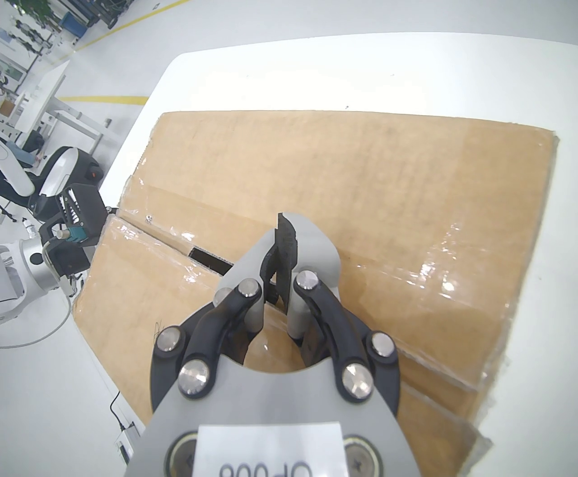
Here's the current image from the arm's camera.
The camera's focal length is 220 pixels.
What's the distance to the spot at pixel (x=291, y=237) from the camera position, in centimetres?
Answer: 10.7 centimetres
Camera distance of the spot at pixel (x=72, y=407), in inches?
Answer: 50.8 inches
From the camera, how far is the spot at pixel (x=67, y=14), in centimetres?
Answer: 345.4 centimetres
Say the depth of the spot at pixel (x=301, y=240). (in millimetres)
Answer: 100 millimetres
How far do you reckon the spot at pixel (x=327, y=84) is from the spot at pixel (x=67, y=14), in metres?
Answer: 6.427 metres
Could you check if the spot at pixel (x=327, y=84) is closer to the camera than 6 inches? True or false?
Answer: false
